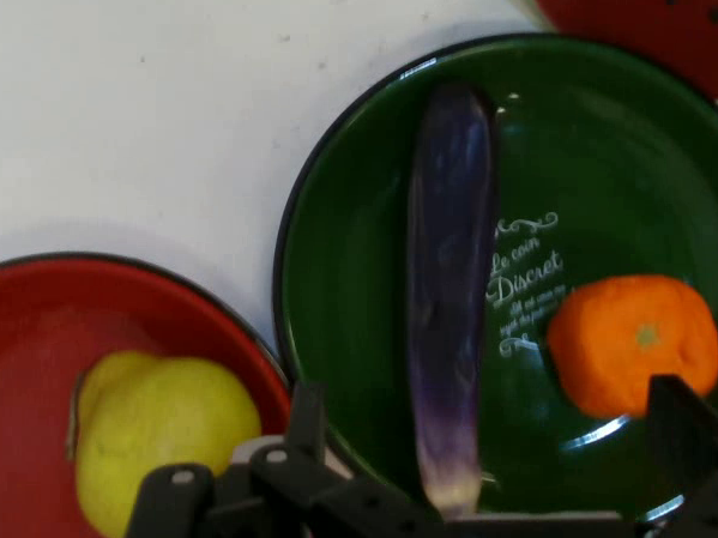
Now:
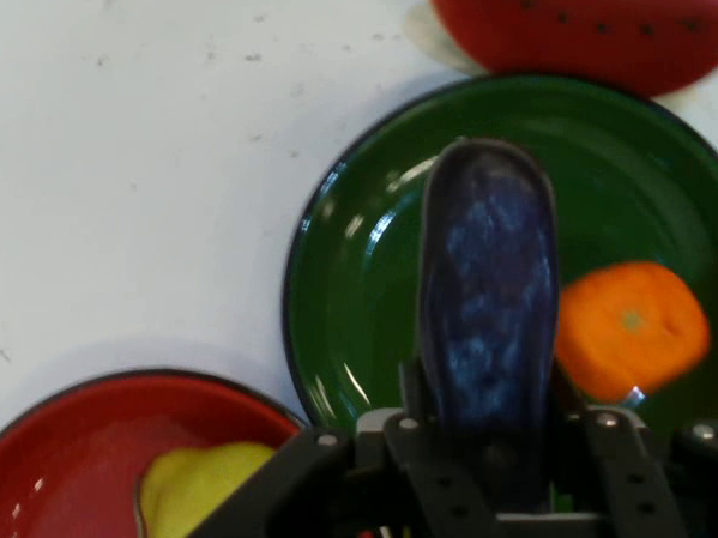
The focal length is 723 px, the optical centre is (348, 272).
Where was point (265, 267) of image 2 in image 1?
[268, 184]
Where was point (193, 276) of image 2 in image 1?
[189, 173]
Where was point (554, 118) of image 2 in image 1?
[618, 100]
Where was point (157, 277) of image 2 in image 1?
[150, 165]
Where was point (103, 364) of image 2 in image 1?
[71, 243]
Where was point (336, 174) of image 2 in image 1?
[370, 101]
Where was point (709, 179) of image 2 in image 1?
out of view
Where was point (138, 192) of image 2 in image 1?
[150, 67]
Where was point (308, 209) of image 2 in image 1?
[331, 131]
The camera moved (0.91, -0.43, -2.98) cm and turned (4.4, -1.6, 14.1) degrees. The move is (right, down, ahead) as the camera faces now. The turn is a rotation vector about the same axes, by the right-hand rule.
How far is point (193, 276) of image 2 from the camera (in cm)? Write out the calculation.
In image 1: (189, 173)
Lens distortion: small
Corrected for the turn = (189, 173) rotated by (-4.4, 1.6, -14.1) degrees = (198, 268)
Parallax in y = 268 − 276 = -8 px, too small to triangulate
Depth ≈ 39.9 cm
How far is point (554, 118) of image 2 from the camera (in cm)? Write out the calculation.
In image 1: (618, 100)
Lens distortion: small
Corrected for the turn = (618, 100) rotated by (-4.4, 1.6, -14.1) degrees = (593, 94)
Parallax in x = 593 − 554 = 39 px
Pixels from centre = 593 − 348 = 245 px
Depth = (focal length × move right − pixels from centre × move ahead) / parallax = (723 × 0.91 − 245 × (-2.98)) / 39 = (657.93 − (-730.1)) / 39 = 1388.03 / 39 = 35.6 cm
